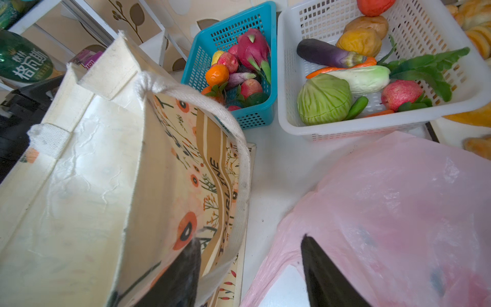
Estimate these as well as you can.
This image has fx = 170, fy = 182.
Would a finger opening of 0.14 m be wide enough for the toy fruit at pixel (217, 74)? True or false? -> true
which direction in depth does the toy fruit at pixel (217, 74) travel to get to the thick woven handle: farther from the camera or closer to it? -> closer
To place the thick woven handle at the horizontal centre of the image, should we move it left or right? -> right
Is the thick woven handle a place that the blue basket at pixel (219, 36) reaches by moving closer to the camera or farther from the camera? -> closer
